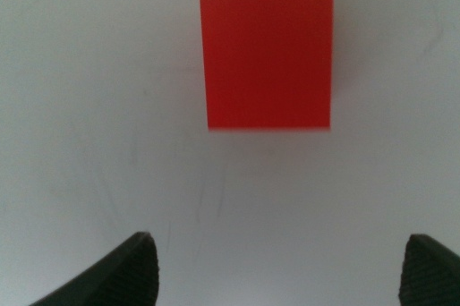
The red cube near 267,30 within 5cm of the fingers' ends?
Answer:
No.
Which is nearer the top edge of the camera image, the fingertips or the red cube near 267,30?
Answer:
The red cube near 267,30.
